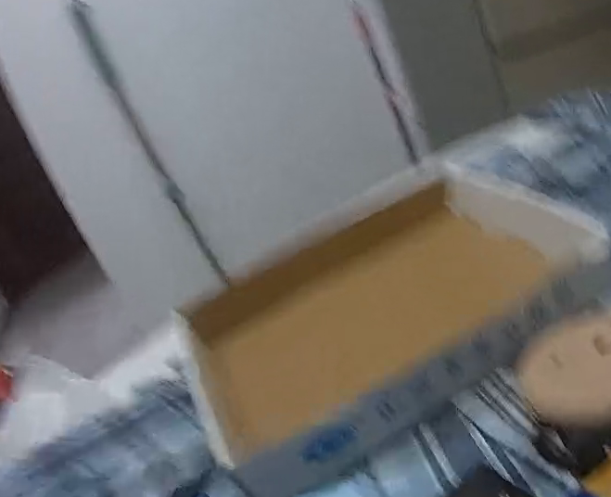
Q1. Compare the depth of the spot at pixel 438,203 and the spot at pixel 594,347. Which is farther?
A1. The farther one is the spot at pixel 438,203.

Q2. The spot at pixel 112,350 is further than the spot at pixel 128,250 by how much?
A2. It's 3.4 feet deeper.

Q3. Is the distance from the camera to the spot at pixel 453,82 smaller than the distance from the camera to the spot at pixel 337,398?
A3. no

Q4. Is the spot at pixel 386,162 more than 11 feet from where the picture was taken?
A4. no

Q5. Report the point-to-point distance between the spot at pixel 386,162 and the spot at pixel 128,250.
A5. That's roughly 2.4 feet.

